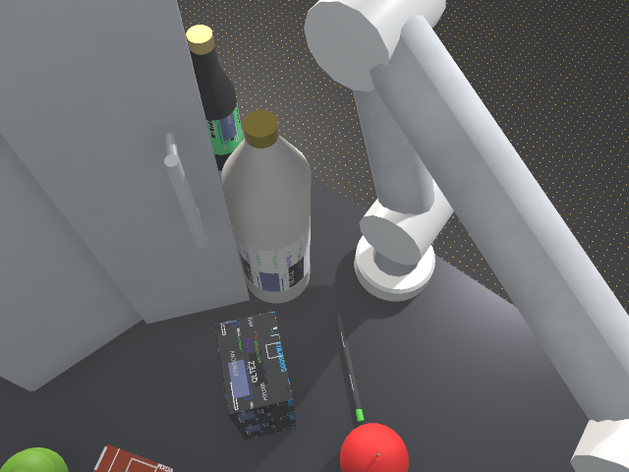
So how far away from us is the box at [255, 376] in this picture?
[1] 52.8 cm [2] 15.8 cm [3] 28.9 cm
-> 1
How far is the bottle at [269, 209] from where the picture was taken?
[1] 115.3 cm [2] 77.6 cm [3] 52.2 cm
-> 3
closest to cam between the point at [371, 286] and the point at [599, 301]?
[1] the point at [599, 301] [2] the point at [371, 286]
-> 1
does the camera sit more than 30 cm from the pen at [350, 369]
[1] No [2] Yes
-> 2
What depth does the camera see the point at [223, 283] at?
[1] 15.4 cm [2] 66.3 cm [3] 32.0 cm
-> 2
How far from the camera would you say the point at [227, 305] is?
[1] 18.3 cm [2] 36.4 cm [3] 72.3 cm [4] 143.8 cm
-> 3
